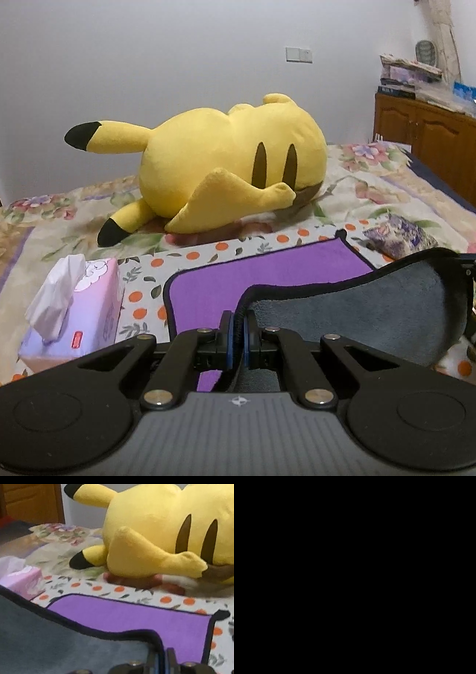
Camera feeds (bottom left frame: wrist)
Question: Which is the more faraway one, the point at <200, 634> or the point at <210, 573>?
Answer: point at <210, 573>

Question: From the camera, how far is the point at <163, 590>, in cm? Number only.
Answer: 48.7

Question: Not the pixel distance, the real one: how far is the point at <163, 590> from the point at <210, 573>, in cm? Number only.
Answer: 10.3

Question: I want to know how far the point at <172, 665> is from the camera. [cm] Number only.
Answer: 10.1

